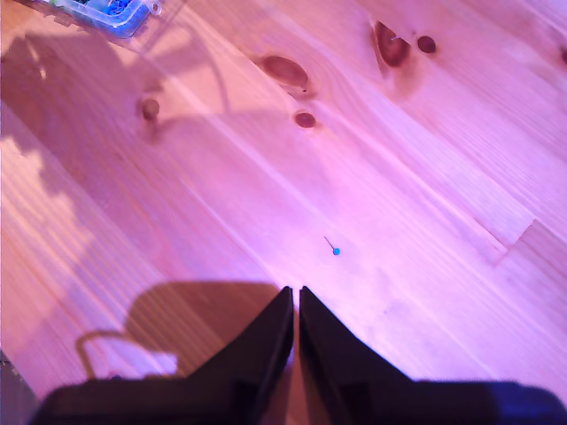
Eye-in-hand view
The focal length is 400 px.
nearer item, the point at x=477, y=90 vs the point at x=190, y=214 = The point at x=190, y=214
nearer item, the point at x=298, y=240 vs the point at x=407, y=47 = The point at x=298, y=240
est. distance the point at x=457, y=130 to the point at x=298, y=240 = 0.132 meters
